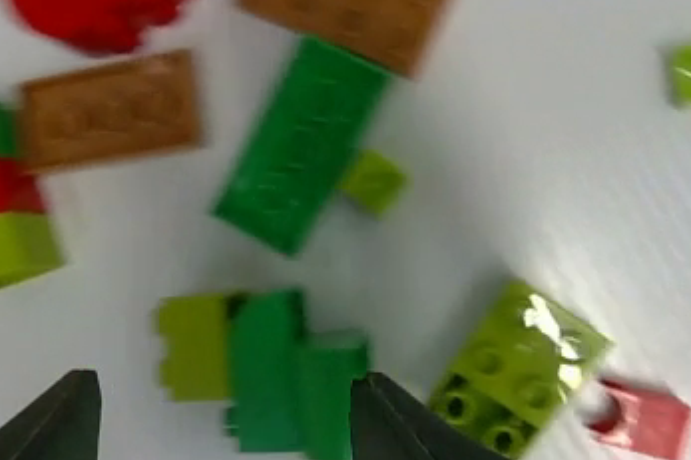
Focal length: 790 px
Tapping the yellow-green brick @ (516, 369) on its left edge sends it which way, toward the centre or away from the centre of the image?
away from the centre

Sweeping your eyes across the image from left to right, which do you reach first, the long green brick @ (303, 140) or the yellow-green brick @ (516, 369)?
the long green brick

